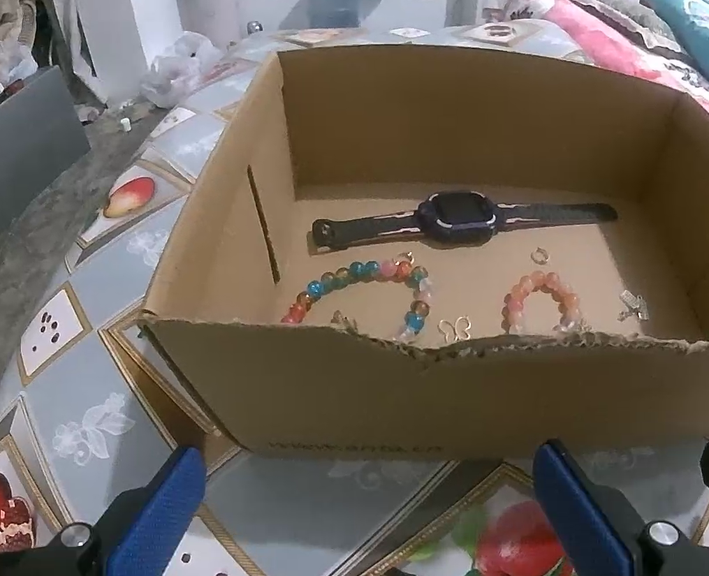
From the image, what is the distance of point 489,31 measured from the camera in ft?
1.98

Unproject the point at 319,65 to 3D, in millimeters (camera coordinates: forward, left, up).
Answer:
(255, 24, 147)

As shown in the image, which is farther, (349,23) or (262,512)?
(349,23)

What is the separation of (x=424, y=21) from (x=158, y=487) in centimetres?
241.3

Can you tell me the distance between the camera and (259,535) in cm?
16.9

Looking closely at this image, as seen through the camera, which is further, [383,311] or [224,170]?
[383,311]

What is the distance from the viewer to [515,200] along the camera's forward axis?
306 millimetres

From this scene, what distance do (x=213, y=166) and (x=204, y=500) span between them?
0.499 ft

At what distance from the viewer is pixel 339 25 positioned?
1898 mm

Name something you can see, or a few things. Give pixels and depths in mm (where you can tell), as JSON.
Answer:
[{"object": "dark watch", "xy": [455, 216], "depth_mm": 275}, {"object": "multicoloured bead bracelet", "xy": [361, 289]}, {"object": "butterfly charm", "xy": [453, 329], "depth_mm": 236}, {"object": "open cardboard box", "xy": [508, 397], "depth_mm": 129}, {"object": "small ring", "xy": [539, 255]}, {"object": "pink bead bracelet", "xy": [543, 299]}]

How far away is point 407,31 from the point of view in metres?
0.62

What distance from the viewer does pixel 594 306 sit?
242 millimetres

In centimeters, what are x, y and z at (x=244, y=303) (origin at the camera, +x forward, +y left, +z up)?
(19.5, 5.1, -0.7)

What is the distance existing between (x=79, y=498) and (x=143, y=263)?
16.9 centimetres

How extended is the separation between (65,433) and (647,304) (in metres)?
0.38

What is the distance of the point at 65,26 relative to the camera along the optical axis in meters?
1.29

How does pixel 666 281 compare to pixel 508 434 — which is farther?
pixel 666 281

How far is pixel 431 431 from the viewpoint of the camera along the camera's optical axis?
15.5cm
